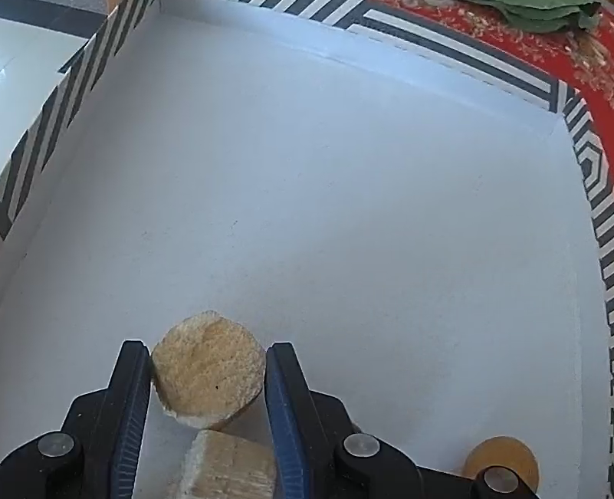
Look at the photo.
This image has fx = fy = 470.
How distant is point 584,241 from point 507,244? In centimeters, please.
Approximately 4.4 centimeters.

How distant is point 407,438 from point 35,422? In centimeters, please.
Approximately 11.3 centimeters.

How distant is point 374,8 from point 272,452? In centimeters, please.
Approximately 18.9 centimeters.

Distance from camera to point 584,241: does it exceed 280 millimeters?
nope

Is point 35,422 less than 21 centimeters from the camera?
yep

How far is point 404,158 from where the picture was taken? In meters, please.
Close to 0.196 meters.

